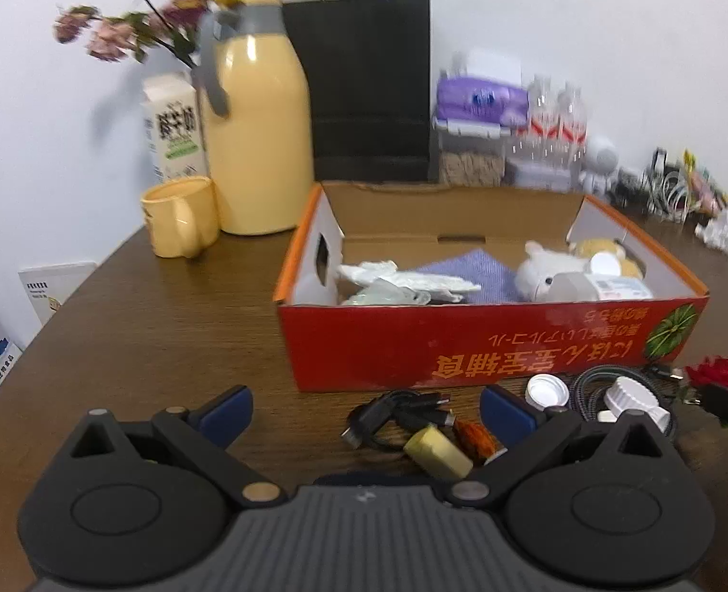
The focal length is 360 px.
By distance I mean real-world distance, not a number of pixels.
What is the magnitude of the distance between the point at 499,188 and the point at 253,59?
320 millimetres

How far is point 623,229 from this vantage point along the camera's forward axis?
30.4 cm

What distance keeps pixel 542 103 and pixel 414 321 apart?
586mm

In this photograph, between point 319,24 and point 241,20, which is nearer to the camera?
point 241,20

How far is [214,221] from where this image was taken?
422mm

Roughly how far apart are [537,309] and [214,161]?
39.2 cm

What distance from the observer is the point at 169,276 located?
1.190 ft

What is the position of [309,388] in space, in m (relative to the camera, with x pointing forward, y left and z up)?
(0.224, 0.035, -0.059)

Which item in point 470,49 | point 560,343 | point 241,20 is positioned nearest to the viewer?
point 560,343

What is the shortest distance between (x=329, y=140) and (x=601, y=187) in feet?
1.778

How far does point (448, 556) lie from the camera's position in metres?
0.042

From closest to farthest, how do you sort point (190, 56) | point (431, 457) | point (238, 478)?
point (238, 478)
point (431, 457)
point (190, 56)

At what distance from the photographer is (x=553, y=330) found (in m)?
0.195

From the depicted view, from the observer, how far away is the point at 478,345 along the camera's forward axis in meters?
0.200

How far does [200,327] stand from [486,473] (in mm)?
279

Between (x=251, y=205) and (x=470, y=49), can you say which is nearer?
(x=251, y=205)

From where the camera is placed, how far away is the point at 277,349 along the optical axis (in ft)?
0.870

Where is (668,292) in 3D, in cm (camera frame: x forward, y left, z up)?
(23.6, -27.5, 0.5)

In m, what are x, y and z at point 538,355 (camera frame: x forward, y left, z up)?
(0.209, -0.113, -0.038)

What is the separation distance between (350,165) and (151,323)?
14.67 inches

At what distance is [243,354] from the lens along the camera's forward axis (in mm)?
260

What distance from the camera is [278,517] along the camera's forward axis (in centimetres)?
5.1

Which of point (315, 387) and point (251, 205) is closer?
point (315, 387)
